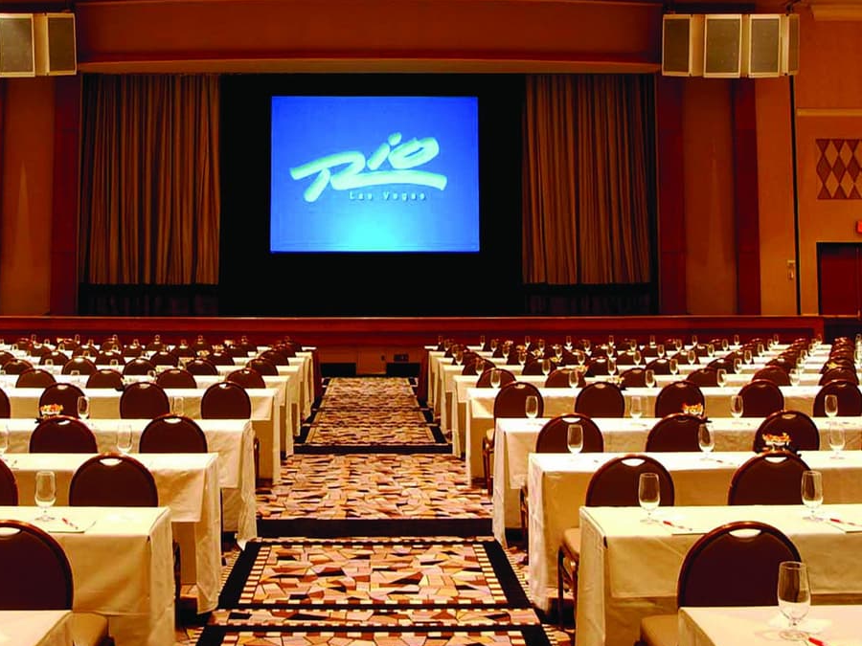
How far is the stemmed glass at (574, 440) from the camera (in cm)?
484.0
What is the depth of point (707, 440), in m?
4.91
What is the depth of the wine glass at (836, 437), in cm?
505.9
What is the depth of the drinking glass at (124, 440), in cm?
598.0
